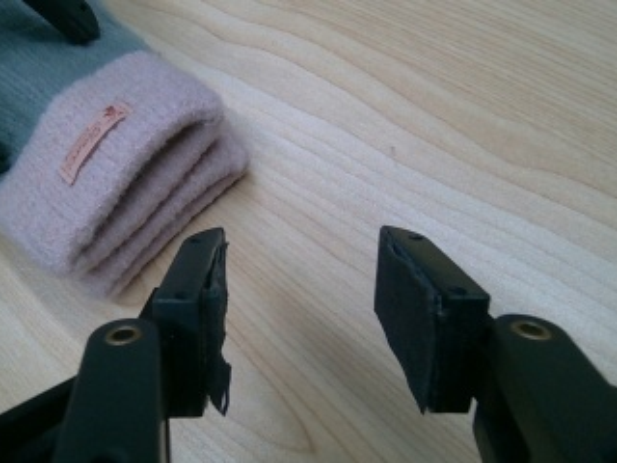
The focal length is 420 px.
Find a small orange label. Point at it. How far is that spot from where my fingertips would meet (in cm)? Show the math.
Where the fingertips would meet: pixel (300, 255), depth: about 11.2 cm
Small orange label: pixel (112, 114), depth: about 13.6 cm
Forward = object depth - fingertip depth = 13.6 - 11.2 = 2.4 cm
Right of the fingertips: about -5.9 cm
Down from the fingertips: about -4.4 cm
Straight-line distance = sqrt(forward^2 + right^2 + down^2) = sqrt(2.4^2 + (-5.9)^2 + (-4.4)^2) = 7.7 cm
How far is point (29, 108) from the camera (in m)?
0.163
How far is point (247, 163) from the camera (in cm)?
16.5
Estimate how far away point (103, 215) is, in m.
0.128
